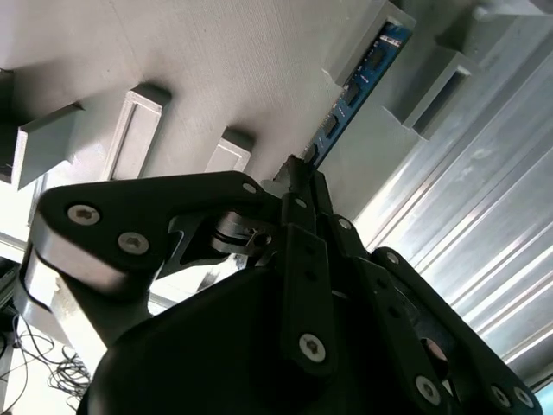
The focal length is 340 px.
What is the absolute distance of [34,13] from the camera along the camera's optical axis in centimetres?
15.2

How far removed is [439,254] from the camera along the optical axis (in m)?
0.220

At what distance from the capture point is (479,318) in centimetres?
24.8

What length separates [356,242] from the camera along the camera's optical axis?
122 mm

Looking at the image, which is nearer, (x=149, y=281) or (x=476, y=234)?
(x=149, y=281)

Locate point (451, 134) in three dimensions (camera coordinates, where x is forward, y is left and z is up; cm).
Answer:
(17.9, -9.3, 3.7)

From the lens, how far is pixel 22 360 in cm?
148.9

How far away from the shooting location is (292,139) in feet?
0.585

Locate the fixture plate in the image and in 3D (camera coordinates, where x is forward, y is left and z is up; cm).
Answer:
(217, 70), at (16.1, 2.7, 6.3)

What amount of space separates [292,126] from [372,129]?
0.041 m

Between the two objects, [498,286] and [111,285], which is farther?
[498,286]

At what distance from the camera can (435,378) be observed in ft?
0.236

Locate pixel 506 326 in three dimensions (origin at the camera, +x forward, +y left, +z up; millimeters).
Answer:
(251, -171, -90)

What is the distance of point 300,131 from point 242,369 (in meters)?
0.133

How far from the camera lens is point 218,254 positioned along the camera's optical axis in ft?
0.377

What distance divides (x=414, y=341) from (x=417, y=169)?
0.428 feet

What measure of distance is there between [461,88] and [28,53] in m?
0.197

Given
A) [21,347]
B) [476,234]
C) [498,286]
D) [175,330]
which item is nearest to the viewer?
[175,330]
